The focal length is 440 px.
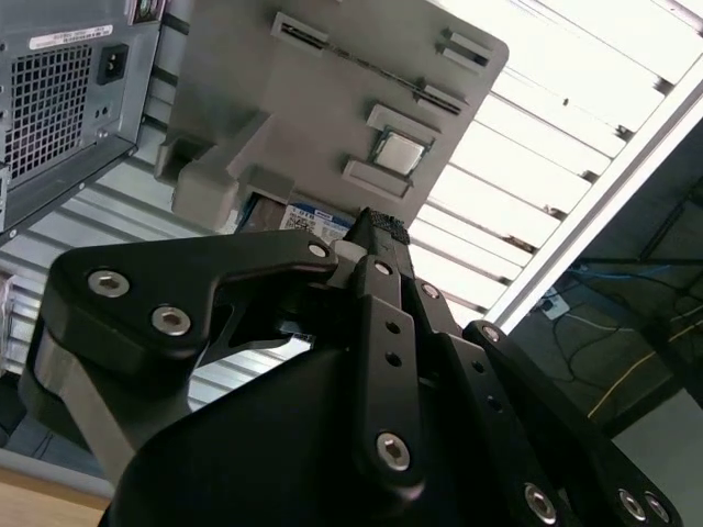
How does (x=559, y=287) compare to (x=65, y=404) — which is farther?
(x=559, y=287)

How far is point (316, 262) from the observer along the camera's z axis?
4.43 inches

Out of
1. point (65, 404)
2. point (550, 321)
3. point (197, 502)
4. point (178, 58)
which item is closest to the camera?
point (197, 502)

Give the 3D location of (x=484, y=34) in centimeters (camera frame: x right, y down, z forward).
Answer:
(9.6, -16.0, 30.5)

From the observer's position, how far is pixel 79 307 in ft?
0.23

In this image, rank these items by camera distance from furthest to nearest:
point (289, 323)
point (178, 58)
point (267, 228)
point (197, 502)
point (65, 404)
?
1. point (178, 58)
2. point (267, 228)
3. point (289, 323)
4. point (65, 404)
5. point (197, 502)

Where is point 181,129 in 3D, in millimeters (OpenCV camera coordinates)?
(-136, -106, 350)

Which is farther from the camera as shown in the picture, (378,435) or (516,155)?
(516,155)

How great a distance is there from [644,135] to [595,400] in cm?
164.9

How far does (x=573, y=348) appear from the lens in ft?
5.06

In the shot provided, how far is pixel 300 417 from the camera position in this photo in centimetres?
7.3

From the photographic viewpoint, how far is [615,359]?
156.2 centimetres

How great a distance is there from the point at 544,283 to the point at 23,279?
0.53 metres

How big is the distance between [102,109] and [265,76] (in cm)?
11.9

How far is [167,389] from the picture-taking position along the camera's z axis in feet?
0.24

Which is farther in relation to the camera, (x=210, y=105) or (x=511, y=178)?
(x=511, y=178)

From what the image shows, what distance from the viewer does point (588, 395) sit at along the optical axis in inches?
65.59

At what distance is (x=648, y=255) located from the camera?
129.6cm

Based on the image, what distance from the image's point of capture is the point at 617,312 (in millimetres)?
1411

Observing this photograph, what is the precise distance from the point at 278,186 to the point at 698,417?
1.82 meters

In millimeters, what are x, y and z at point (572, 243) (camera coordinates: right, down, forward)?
(206, -16, 399)

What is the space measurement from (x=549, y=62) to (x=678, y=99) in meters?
0.11

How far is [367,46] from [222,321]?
273 millimetres
